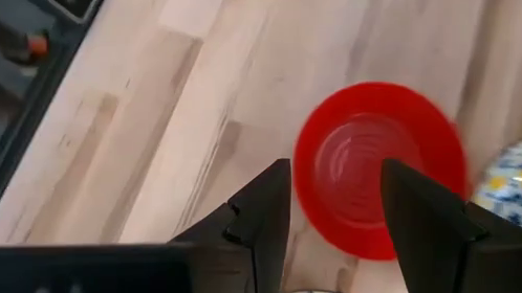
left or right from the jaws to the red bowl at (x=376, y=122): Right
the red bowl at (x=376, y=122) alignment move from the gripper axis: Right: 4.8 centimetres, down: 4.8 centimetres
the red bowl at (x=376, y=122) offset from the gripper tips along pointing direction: 16.0 centimetres
